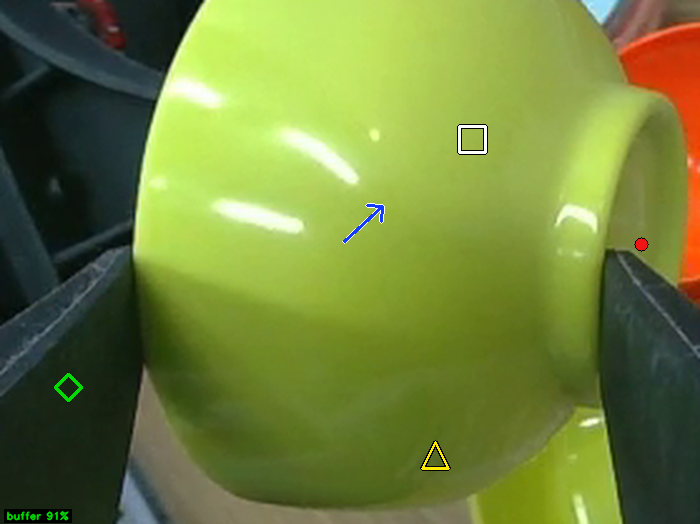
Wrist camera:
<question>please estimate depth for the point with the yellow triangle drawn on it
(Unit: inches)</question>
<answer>5.7 in</answer>
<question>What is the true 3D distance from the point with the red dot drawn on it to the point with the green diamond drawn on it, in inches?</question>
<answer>3.7 in</answer>
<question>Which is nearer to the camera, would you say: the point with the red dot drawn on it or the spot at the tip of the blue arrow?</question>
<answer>the spot at the tip of the blue arrow</answer>
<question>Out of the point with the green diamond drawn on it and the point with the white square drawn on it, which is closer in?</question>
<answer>the point with the green diamond drawn on it</answer>
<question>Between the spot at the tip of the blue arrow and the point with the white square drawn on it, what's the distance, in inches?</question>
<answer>0.6 in</answer>
